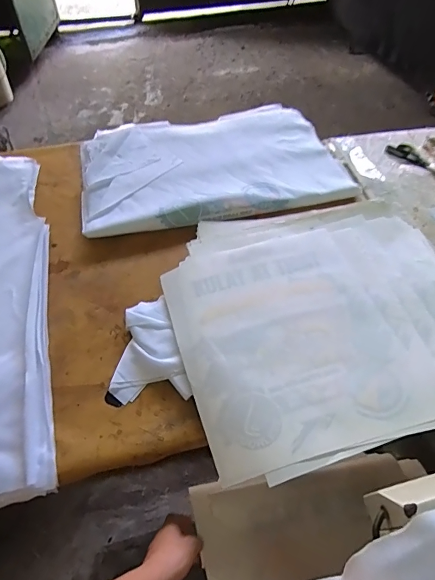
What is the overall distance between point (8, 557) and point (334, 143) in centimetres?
138.6

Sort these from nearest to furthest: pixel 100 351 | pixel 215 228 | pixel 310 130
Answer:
pixel 100 351, pixel 215 228, pixel 310 130

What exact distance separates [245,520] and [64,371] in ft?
1.180

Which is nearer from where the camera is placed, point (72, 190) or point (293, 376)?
point (293, 376)

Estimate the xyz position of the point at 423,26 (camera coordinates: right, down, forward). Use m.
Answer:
(1.140, -1.453, 2.187)

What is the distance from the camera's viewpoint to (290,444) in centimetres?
49.5

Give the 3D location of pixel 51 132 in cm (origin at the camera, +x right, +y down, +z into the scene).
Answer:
(-97.4, -92.6, 232.9)

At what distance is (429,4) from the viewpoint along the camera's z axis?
81.81 inches

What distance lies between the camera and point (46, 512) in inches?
44.00

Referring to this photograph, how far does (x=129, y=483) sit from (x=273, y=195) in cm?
93.7

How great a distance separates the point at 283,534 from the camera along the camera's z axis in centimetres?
60.0

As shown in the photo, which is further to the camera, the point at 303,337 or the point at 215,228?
the point at 215,228

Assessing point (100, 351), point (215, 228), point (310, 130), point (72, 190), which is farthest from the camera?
point (310, 130)

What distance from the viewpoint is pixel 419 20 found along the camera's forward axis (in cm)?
217.1

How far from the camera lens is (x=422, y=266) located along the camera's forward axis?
652mm

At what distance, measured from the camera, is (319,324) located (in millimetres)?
593

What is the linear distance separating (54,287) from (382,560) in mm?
599

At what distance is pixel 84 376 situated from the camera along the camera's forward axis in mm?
598

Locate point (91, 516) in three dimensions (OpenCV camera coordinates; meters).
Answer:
(-0.362, 0.648, 1.135)

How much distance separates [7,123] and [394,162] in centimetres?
218.6

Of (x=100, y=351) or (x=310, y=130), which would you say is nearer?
(x=100, y=351)

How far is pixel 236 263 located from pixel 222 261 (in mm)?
25

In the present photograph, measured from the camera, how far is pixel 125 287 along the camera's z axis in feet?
2.289
